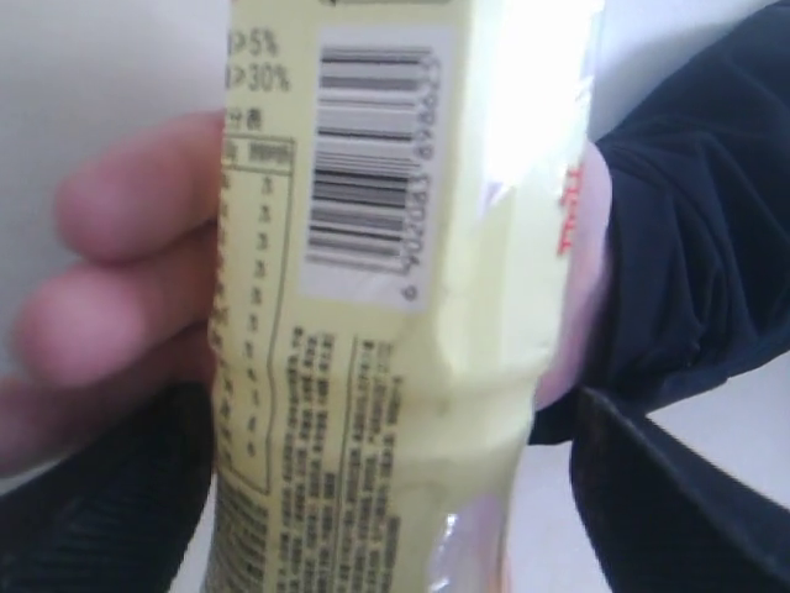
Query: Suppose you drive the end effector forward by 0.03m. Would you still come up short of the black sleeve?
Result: Yes.
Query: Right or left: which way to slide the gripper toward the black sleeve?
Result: I'm going with right.
